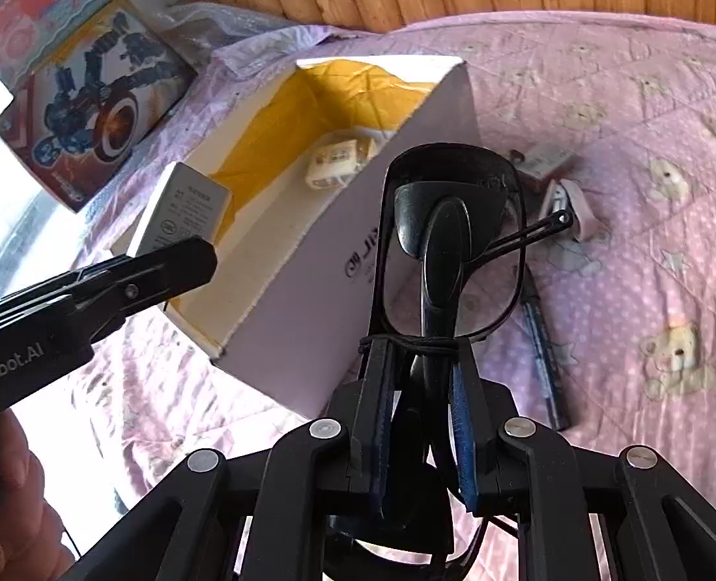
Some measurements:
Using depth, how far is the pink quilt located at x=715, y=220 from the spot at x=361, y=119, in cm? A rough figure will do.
40cm
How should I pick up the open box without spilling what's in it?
Keep it level and support it from underneath with both hands, since the top is open.
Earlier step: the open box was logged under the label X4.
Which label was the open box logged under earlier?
Label X4
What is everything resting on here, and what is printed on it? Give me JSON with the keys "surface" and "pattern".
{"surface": "pink quilted bedspread", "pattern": "teddy bears and stars"}
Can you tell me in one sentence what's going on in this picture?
A black gripper holds a black looped object in front of an open white box on a pink quilt, while another black gripper arm at the left is by a small pale block with printed text.
